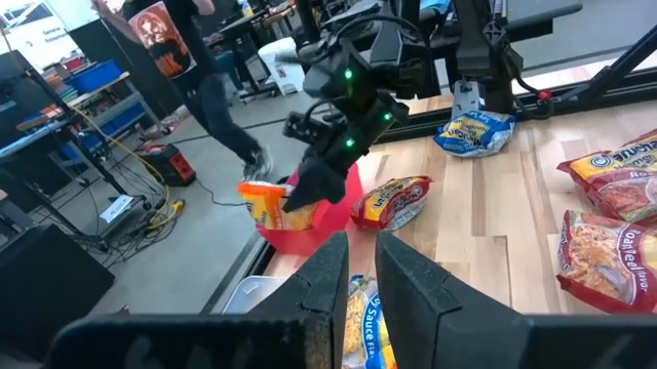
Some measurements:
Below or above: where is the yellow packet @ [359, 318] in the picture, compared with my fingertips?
below
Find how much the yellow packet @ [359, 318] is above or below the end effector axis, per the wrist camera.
down by 0.204 meters
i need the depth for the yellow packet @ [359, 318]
0.364 meters
